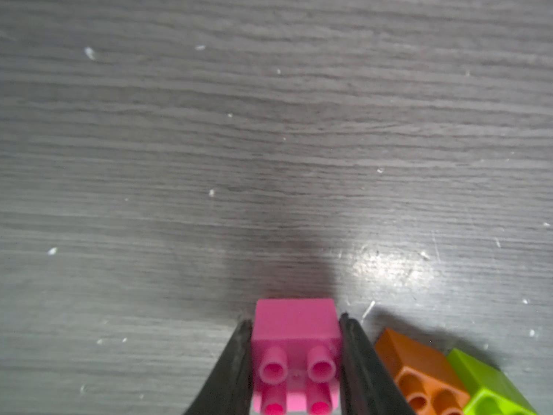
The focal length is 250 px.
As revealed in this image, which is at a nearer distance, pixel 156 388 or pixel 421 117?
pixel 421 117

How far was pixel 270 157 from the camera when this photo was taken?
3.52 inches

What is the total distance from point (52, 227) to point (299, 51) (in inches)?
4.33

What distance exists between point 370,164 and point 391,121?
0.052 ft

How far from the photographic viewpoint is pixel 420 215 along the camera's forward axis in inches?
3.66

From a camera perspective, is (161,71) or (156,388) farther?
(156,388)

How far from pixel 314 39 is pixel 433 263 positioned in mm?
91

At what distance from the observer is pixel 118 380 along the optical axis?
0.396 ft

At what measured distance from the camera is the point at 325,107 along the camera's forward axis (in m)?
0.084

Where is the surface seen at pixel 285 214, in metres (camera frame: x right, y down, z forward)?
(0.004, 0.002, 0.095)

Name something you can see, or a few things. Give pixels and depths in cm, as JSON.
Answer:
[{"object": "orange square brick", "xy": [415, 365], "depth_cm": 9.4}, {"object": "square pink studded plastic brick", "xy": [295, 350], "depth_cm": 8.6}, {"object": "lime green square brick", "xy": [489, 384], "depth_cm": 9.6}]

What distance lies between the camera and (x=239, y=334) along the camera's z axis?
8.7cm

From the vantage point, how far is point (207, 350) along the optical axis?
114 mm

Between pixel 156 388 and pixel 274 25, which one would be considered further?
pixel 156 388

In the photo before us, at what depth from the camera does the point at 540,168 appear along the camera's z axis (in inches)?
3.38

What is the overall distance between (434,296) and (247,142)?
0.319 ft

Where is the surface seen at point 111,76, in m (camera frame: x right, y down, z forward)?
(-0.055, -0.041, 0.085)

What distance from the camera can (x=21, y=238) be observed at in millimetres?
102
